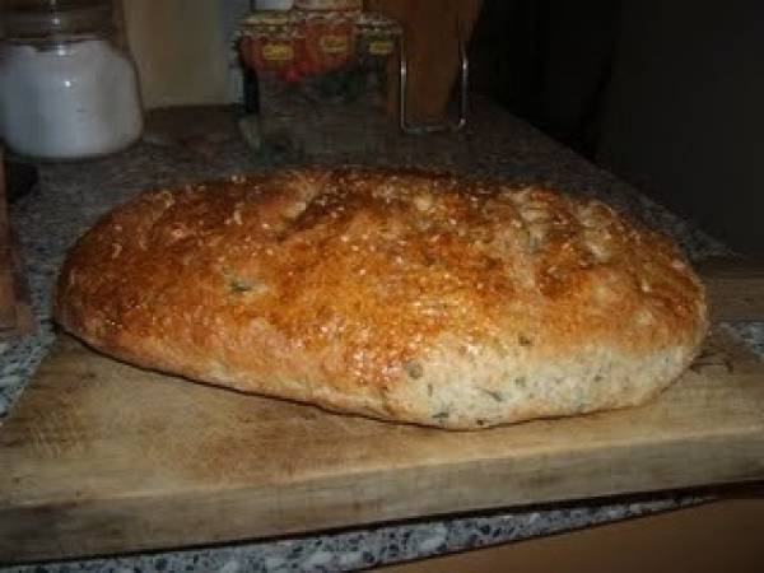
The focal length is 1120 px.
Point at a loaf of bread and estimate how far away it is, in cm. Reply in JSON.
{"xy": [391, 296], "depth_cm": 50.2}
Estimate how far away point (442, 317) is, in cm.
49.6
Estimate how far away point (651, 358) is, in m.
0.504
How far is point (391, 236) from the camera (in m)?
0.522
